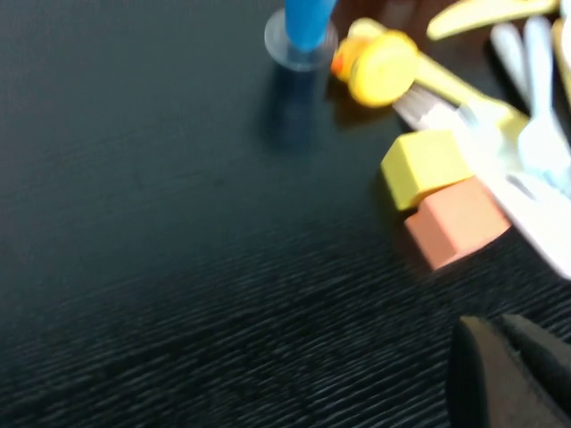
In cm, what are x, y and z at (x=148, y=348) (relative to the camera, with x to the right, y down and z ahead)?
(-7.2, 6.9, 29.3)

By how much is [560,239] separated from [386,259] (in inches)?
4.25

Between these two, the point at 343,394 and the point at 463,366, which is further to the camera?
the point at 343,394

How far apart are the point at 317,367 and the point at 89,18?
0.273 m

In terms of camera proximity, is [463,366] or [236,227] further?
[236,227]

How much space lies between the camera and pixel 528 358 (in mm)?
96

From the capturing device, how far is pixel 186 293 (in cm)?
30.6

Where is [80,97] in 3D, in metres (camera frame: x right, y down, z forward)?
(-0.128, -0.078, 0.344)

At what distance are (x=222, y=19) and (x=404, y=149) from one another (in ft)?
0.539

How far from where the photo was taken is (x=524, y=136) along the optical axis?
13.88 inches

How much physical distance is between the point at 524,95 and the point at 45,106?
0.324 metres

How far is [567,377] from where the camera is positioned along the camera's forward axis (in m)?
0.088

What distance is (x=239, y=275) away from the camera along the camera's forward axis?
1.026ft

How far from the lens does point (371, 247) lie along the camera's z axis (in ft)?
1.073

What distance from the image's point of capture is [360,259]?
32.4cm

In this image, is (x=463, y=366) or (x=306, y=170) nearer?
(x=463, y=366)

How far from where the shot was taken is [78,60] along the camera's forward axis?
1.160ft

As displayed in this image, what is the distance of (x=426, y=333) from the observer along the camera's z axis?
1.019ft

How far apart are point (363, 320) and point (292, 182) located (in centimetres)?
9.5

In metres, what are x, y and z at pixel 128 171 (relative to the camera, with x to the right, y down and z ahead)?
(-0.093, -0.030, 0.330)
